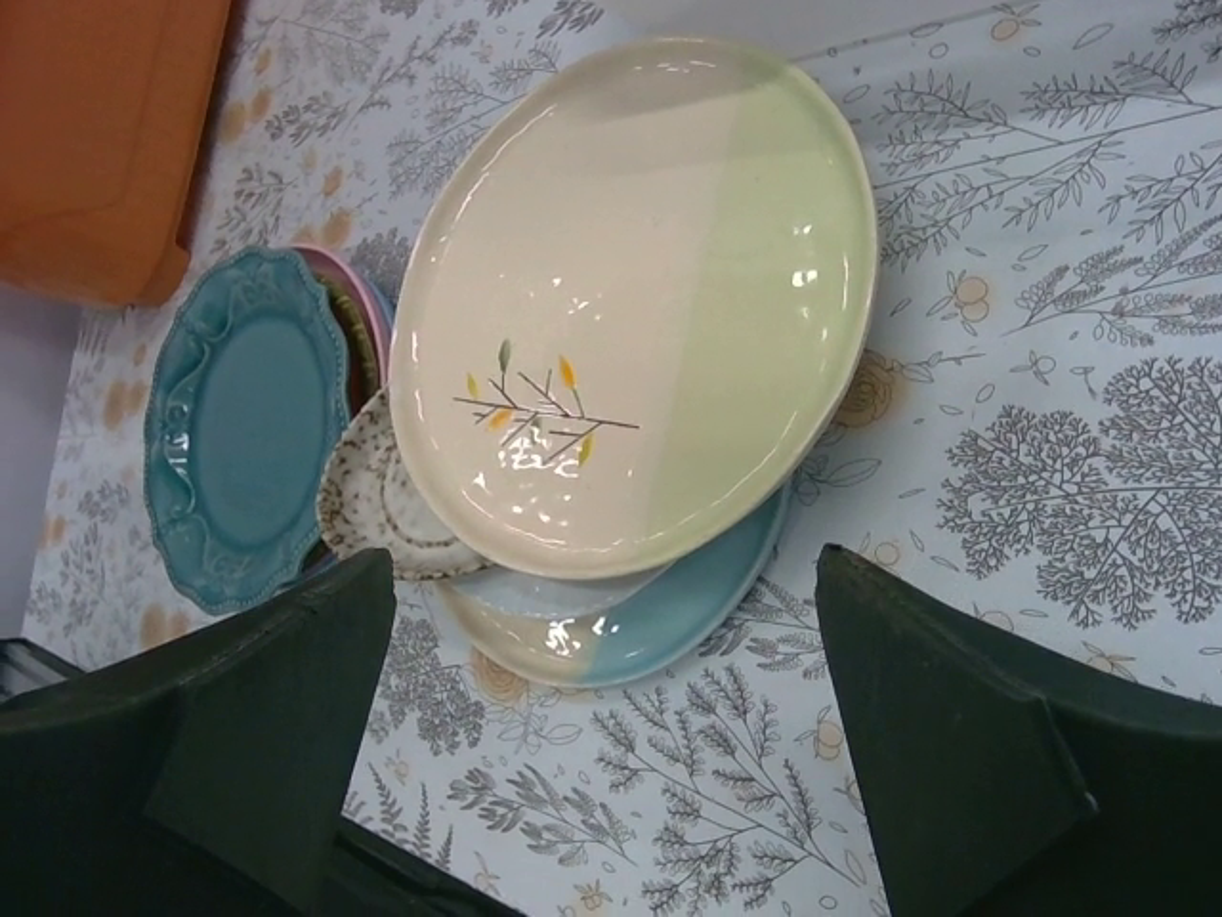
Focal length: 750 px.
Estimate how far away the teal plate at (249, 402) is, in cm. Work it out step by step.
True size ≈ 20.1 cm
Edge pixels: (204, 610), (283, 252)
Size in pixels = sqrt((283 - 204)^2 + (610 - 252)^2) = 367 px
Depth = focal length * true size / size in pixels = 750 * 20.1 / 367 = 41.1 cm
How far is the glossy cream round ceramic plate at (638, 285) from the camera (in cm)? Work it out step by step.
True size ≈ 20.5 cm
Edge pixels: (475, 546), (794, 68)
Size in pixels = sqrt((794 - 475)^2 + (546 - 68)^2) = 575 px
Depth = focal length * true size / size in pixels = 750 * 20.5 / 575 = 26.7 cm
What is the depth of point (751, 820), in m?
0.282
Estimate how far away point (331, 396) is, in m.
0.378
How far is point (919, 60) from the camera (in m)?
0.284
